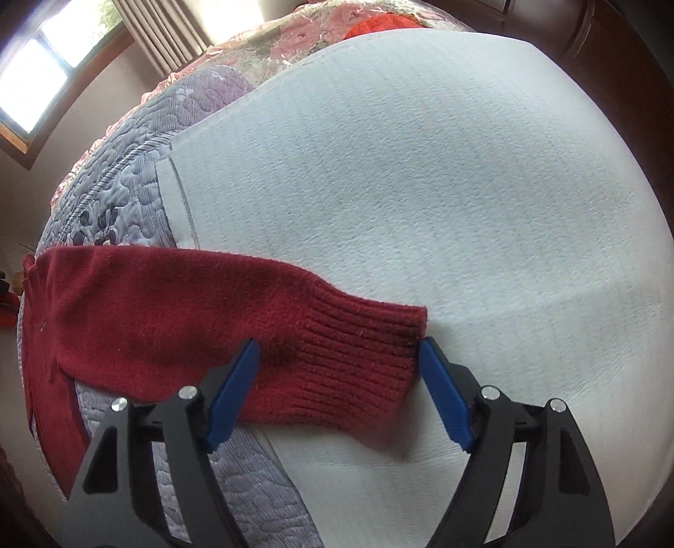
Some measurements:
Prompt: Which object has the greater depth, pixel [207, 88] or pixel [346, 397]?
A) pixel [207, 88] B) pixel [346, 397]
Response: A

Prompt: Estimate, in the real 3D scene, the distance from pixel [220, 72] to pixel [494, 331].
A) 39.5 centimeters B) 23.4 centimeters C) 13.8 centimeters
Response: A

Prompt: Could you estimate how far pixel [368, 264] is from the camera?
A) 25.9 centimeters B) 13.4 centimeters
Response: B

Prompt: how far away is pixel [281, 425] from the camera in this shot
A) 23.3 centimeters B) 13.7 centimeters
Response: B

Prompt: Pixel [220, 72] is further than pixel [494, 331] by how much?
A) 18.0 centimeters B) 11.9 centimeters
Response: B

